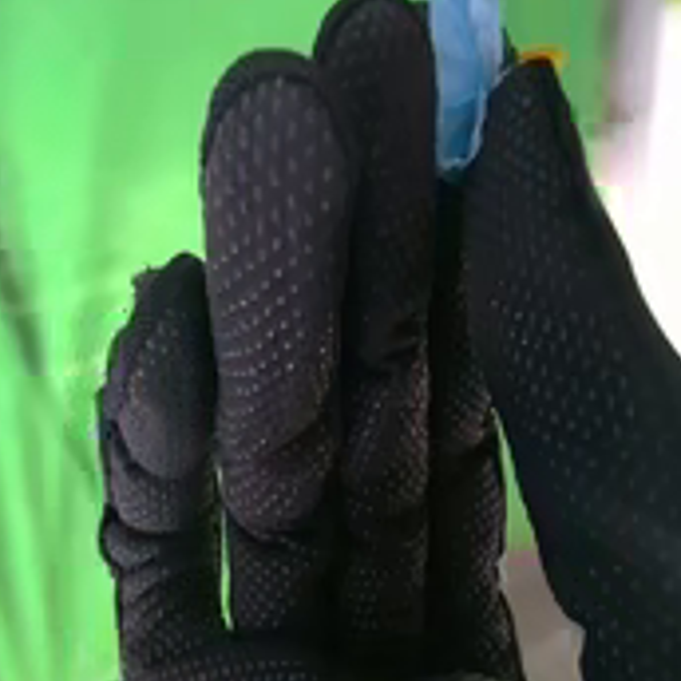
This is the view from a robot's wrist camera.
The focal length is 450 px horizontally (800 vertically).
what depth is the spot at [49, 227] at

1049 mm

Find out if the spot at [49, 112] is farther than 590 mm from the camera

yes

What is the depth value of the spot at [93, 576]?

1178 mm

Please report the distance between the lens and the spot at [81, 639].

1198 mm

